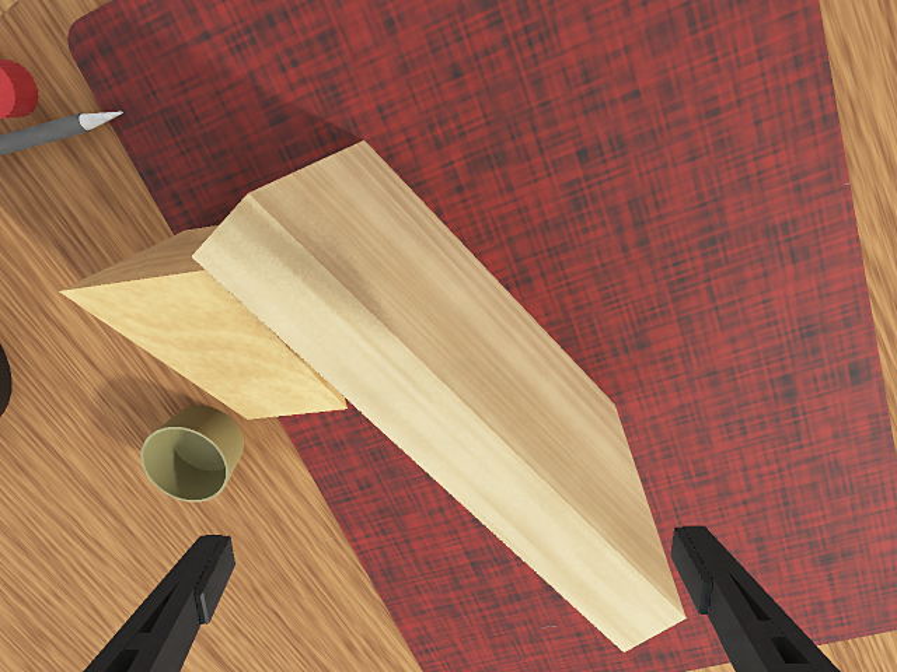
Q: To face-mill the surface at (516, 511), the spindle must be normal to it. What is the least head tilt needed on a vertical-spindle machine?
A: 0 degrees
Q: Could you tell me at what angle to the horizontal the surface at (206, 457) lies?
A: 0 degrees
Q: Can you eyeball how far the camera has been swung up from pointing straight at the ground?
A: 23 degrees
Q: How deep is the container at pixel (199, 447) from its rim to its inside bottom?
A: 1 in
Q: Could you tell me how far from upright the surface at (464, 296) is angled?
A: 0 degrees
